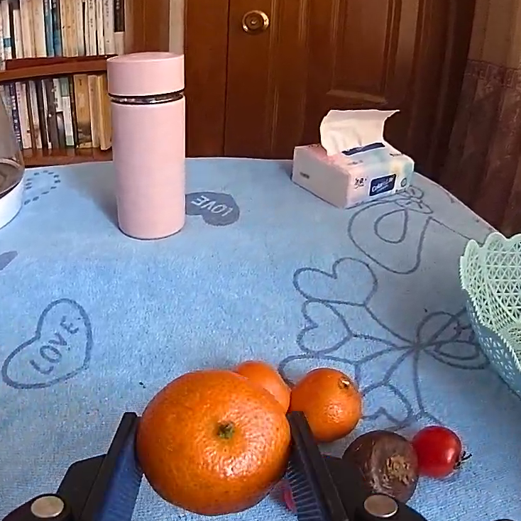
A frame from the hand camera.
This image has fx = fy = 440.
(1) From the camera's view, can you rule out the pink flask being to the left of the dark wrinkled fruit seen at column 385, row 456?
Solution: No.
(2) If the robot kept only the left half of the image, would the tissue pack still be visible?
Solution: No.
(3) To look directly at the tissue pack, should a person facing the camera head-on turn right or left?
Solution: Left.
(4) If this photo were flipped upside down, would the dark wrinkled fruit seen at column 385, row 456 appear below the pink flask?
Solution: No.
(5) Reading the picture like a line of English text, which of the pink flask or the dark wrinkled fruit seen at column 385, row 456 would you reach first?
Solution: The pink flask.
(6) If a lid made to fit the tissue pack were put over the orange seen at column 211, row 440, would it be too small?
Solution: No.
